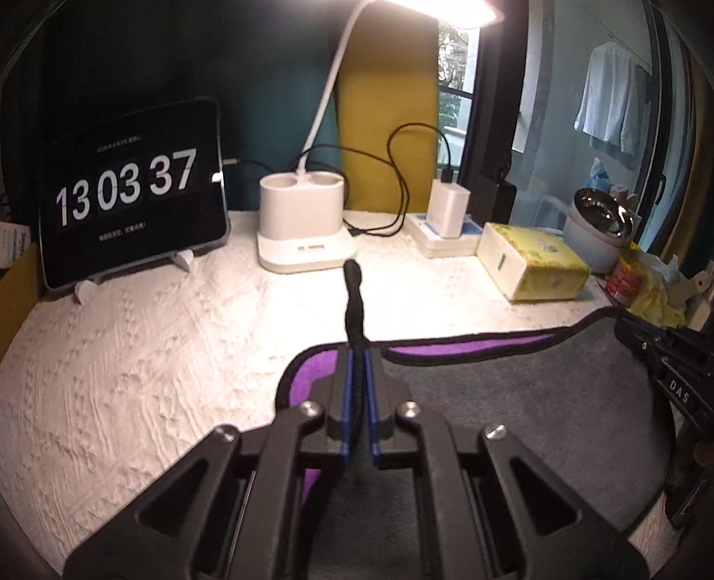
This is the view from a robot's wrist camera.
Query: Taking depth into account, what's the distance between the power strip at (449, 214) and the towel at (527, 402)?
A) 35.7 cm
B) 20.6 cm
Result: B
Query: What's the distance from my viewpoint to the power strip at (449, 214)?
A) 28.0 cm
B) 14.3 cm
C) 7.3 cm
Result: A
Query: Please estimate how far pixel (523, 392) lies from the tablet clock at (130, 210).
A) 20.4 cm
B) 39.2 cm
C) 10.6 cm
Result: B
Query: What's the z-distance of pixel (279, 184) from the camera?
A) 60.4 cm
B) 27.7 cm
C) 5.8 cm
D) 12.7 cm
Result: B
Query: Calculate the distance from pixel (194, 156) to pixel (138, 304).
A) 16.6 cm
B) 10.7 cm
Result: A
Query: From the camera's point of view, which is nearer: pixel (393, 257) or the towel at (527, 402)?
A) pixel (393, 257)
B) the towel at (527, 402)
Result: B
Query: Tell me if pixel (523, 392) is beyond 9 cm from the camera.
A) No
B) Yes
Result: B
